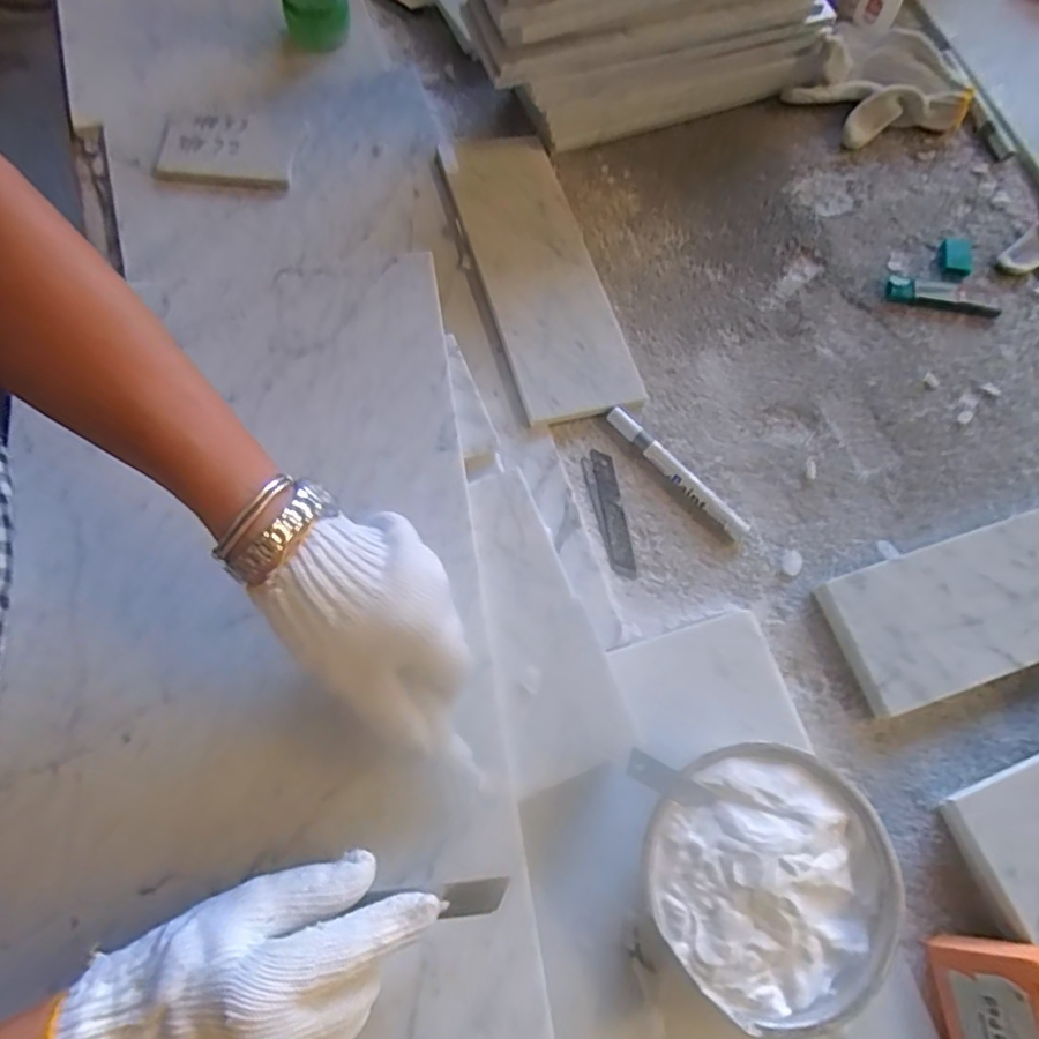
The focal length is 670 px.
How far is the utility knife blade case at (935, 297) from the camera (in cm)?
59.6
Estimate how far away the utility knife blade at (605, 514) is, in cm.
52.4
